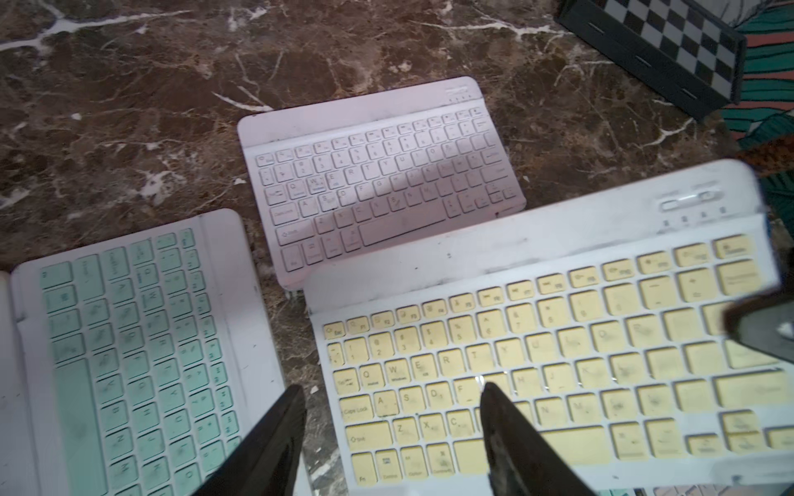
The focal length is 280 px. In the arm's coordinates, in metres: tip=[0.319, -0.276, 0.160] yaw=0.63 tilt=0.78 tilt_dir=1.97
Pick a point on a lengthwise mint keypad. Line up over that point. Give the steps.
Lengthwise mint keypad: pixel (139, 354)
Going straight down, the gripper lands at: (360, 366)
Offset right in the image ≈ -0.151 m
Offset up in the image ≈ 0.006 m
Image right, in the arm's axes = (cos(yaw), sin(yaw)) = (cos(0.63), sin(0.63)) = (0.808, 0.589)
Image up, in the arm's axes = (-sin(yaw), cos(yaw)) = (-0.589, 0.808)
Move = offset right × image right + offset up × image up = -0.151 × (0.808, 0.589) + 0.006 × (-0.589, 0.808) = (-0.126, -0.084) m
New position = tip + move = (0.319, -0.276) + (-0.126, -0.084) = (0.193, -0.360) m
Length of the move = √((-0.126)² + (-0.084)²) = 0.151 m
Lined up before moving (within 0.02 m)? 0.151 ≥ 0.02, so no
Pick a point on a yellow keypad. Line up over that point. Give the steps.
Yellow keypad: pixel (550, 283)
Going straight down, the gripper lands at: (360, 366)
Offset right in the image ≈ 0.098 m
Offset up in the image ≈ 0.044 m
Image right, in the arm's axes = (cos(yaw), sin(yaw)) = (cos(0.63), sin(0.63)) = (0.808, 0.589)
Image up, in the arm's axes = (-sin(yaw), cos(yaw)) = (-0.589, 0.808)
Move = offset right × image right + offset up × image up = 0.098 × (0.808, 0.589) + 0.044 × (-0.589, 0.808) = (0.053, 0.093) m
New position = tip + move = (0.319, -0.276) + (0.053, 0.093) = (0.372, -0.183) m
Length of the move = √(0.053² + 0.093²) = 0.107 m
Lined up before moving (within 0.02 m)? 0.107 ≥ 0.02, so no
